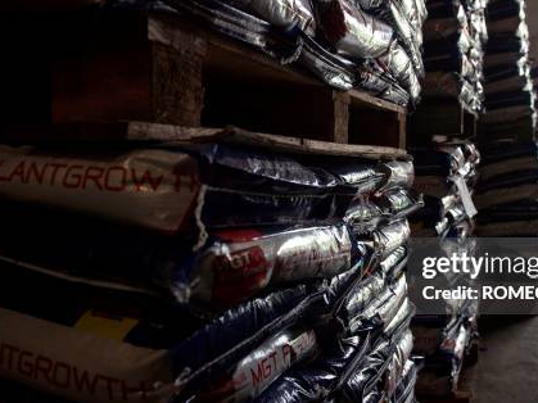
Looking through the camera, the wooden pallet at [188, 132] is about 1.33 m away.
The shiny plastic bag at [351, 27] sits 1.88 m from the camera.
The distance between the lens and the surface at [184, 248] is 1.22 m.
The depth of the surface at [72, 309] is 1.30 m.
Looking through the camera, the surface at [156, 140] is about 1.25 m away.
